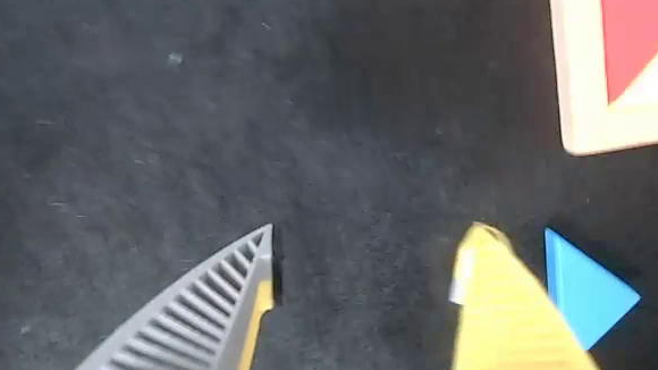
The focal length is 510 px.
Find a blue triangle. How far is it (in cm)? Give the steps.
Position in the image: (587, 287)
Edge pixels: (546, 252), (615, 325)
Apparent span = sqrt((615 - 546)^2 + (325 - 252)^2) = 100 px
Physical span: about 3.1 cm
Distance from the camera = focal length * physical span / apparent span = 510 * 3.1 / 100 = 15.8 cm
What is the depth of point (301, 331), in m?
0.178
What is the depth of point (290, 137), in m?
0.160
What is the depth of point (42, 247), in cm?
17.8
